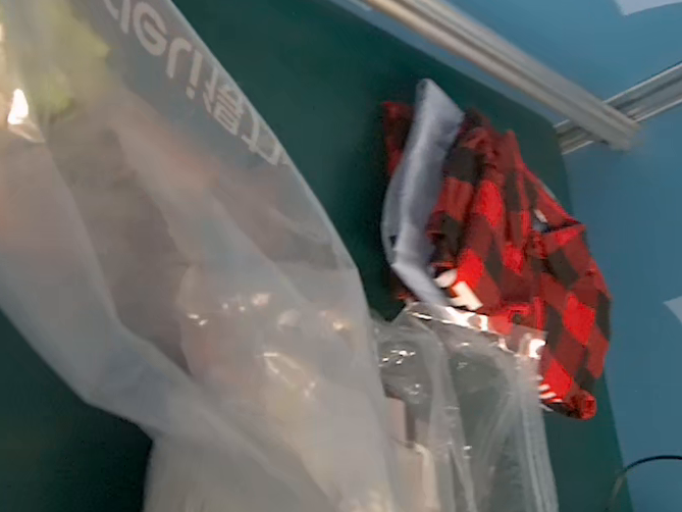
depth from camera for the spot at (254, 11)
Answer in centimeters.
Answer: 56.8 centimeters or so.
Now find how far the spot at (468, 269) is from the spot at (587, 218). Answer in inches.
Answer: Looks like 16.5 inches.
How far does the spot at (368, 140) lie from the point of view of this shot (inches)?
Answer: Roughly 24.8 inches from the viewpoint.
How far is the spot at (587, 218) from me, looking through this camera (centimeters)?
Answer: About 88.1 centimeters.
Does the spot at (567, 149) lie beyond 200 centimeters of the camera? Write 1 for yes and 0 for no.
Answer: 0
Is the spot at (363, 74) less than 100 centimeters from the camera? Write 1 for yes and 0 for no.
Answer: 1
